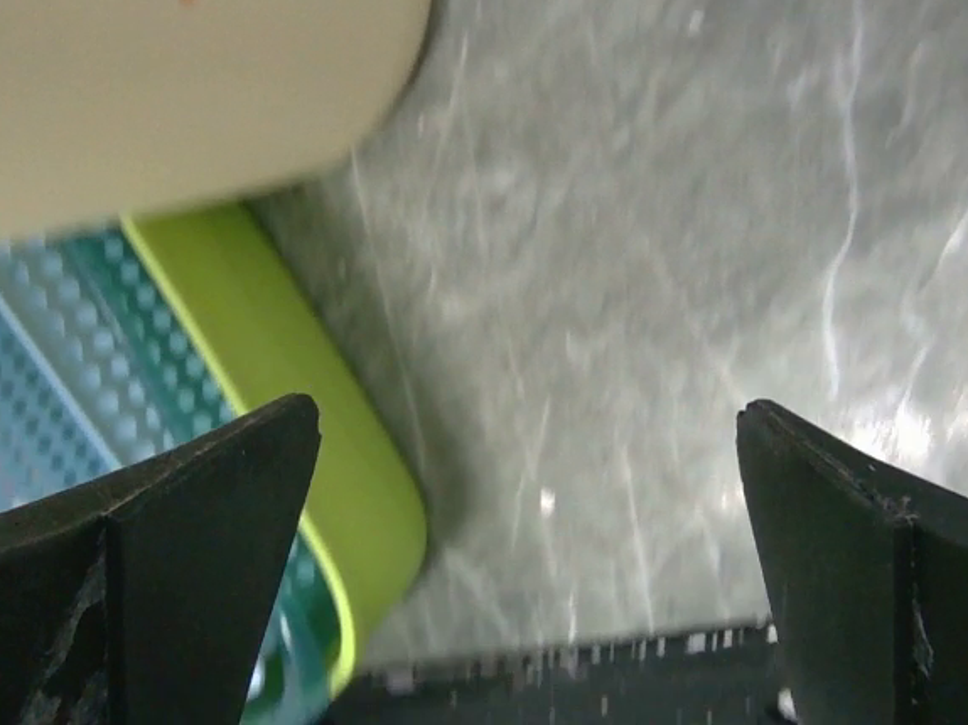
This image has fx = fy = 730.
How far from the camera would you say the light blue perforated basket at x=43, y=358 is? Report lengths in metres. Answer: about 0.333 metres
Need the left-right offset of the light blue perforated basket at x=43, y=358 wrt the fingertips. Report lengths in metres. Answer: 0.230 metres to the left
